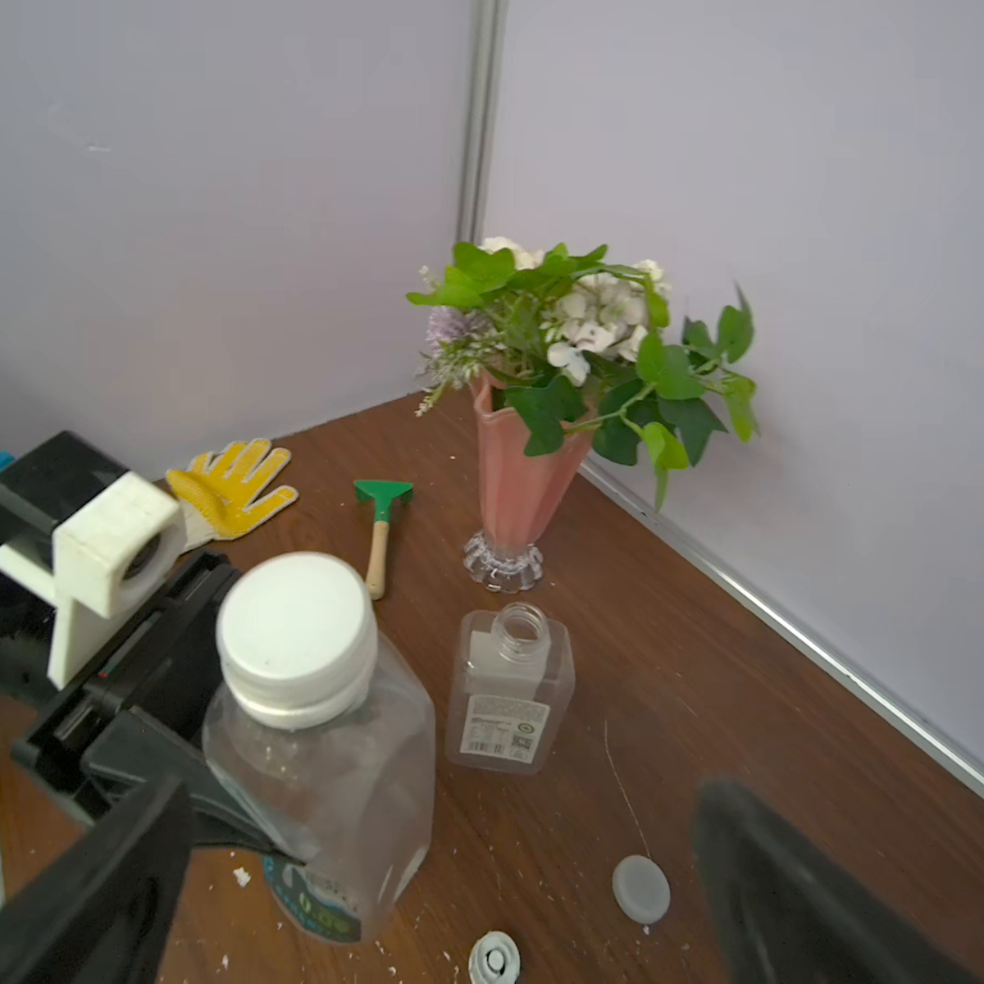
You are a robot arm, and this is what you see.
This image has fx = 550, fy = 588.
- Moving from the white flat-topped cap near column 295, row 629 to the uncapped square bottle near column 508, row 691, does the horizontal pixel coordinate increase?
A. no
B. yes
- B. yes
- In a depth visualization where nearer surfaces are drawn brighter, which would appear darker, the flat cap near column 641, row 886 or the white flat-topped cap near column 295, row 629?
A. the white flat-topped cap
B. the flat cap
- B. the flat cap
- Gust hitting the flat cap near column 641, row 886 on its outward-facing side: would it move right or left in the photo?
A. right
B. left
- B. left
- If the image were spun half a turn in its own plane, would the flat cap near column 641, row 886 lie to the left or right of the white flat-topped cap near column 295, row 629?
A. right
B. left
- B. left
